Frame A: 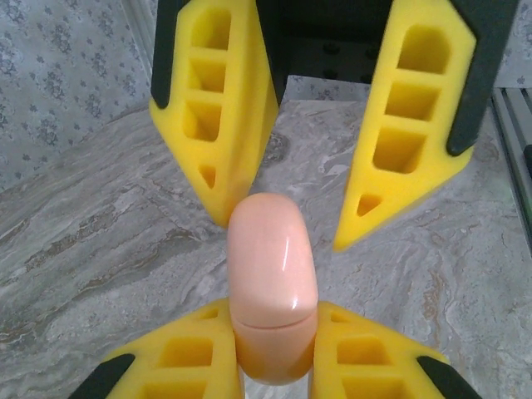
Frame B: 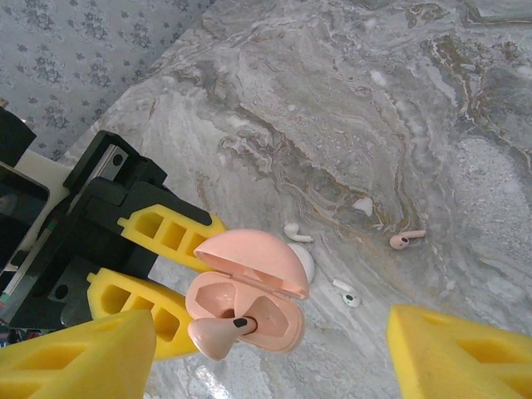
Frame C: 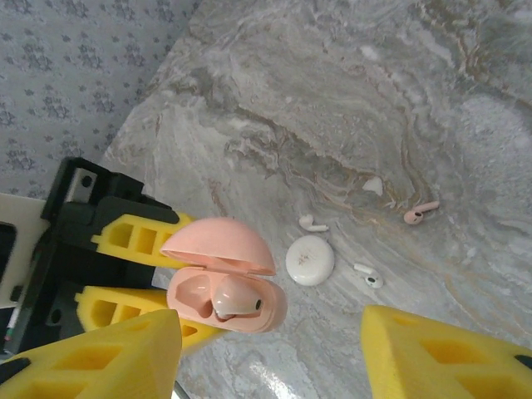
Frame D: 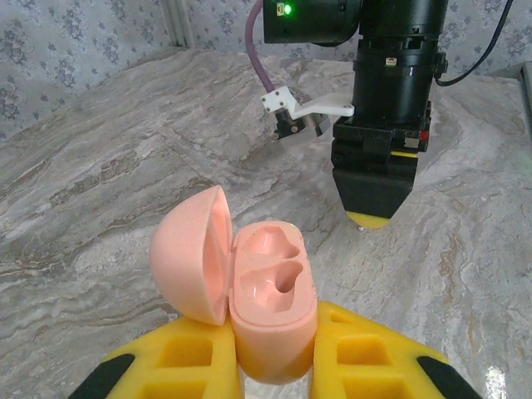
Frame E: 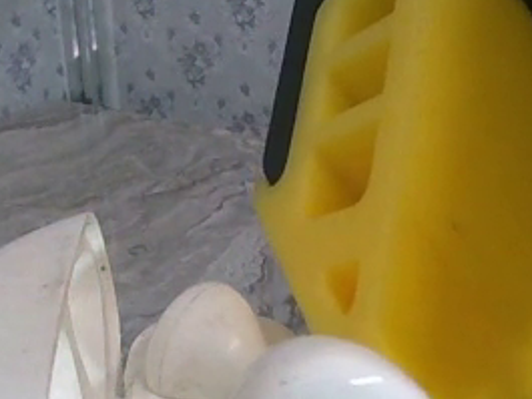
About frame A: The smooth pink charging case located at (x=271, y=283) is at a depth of 6.6 cm.
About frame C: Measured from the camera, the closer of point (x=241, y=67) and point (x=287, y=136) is point (x=287, y=136).
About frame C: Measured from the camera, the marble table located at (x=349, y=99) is 38.5 cm away.
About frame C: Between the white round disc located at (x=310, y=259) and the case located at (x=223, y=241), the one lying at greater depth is the white round disc.
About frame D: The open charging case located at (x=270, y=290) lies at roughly 7.8 cm from the camera.
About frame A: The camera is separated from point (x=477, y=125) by 7.3 cm.
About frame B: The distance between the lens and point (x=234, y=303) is 12.9 cm.
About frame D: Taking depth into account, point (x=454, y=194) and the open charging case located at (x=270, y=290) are 33.2 cm apart.
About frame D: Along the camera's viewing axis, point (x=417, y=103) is 23.6 cm out.
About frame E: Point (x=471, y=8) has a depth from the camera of 9.1 cm.
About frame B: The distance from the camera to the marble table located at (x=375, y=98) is 39.0 cm.
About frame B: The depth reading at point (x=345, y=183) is 35.1 cm.
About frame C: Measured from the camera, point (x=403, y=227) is 30.0 cm away.
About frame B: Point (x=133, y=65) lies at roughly 66.8 cm from the camera.
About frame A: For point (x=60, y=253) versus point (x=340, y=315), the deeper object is point (x=60, y=253).
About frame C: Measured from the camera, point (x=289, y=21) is 49.7 cm away.
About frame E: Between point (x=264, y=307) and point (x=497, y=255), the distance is 39.1 cm.
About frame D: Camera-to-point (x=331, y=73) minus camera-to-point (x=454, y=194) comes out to 23.7 cm.
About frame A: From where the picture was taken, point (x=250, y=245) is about 7.0 cm away.
